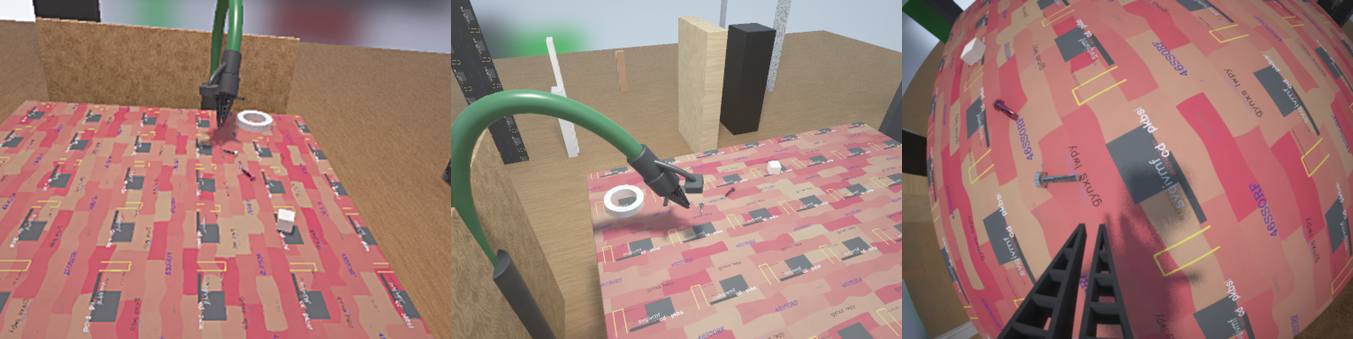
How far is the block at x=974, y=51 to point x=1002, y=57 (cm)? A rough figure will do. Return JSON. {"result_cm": 7}
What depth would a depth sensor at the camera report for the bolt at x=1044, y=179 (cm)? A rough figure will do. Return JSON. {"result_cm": 15}
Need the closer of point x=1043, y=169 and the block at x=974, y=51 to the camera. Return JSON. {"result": "point x=1043, y=169"}
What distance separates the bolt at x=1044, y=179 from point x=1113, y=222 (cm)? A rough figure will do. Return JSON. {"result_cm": 7}
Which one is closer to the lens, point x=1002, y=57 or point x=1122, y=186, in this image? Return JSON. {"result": "point x=1122, y=186"}
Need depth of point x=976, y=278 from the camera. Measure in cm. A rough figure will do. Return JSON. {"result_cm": 16}
